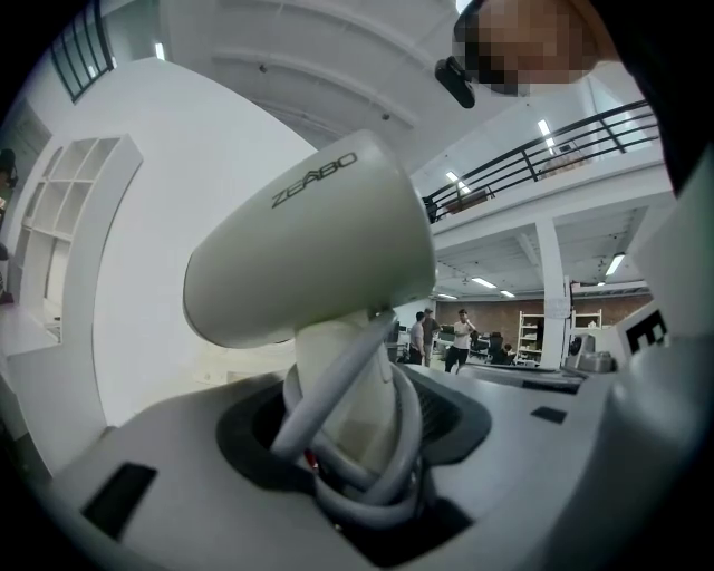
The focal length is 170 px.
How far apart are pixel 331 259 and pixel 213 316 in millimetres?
86

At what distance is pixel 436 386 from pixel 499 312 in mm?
6584

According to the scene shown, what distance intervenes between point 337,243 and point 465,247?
3.094m

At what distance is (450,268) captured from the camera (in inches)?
160.24

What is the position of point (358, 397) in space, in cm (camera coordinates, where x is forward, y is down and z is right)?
(6.8, 5.2, 0.1)

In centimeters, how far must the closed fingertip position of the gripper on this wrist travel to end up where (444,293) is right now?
555.9

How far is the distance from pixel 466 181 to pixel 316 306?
3.904 metres

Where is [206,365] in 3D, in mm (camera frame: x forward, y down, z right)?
(563, 366, -668)

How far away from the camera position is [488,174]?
2.296 meters

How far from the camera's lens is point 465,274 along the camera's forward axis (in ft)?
13.613

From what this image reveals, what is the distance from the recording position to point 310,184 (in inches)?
2.44

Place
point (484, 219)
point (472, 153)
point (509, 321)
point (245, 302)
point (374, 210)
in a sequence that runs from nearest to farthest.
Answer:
point (374, 210)
point (245, 302)
point (484, 219)
point (472, 153)
point (509, 321)

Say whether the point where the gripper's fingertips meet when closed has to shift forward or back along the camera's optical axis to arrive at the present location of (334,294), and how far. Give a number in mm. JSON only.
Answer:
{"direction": "back", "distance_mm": 39}

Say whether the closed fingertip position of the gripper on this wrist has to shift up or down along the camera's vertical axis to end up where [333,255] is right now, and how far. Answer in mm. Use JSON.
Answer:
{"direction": "up", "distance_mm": 64}

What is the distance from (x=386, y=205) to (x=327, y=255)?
0.094ft

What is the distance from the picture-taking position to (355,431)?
0.064 m

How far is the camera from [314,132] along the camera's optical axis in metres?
3.555

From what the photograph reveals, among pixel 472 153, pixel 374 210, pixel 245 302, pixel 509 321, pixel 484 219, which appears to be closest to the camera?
pixel 374 210

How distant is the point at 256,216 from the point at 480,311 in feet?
21.836

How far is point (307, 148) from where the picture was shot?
984 mm

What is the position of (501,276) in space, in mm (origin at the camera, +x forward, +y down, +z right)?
(3825, -218, 4047)

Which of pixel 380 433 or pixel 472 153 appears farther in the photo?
pixel 472 153

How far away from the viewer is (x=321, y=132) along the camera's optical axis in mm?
3630

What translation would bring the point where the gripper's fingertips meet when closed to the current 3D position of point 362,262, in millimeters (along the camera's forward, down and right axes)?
(-46, -61, -6)

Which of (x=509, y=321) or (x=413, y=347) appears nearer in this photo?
(x=413, y=347)

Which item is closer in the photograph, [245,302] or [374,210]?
[374,210]

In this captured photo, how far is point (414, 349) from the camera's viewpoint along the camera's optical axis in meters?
3.207
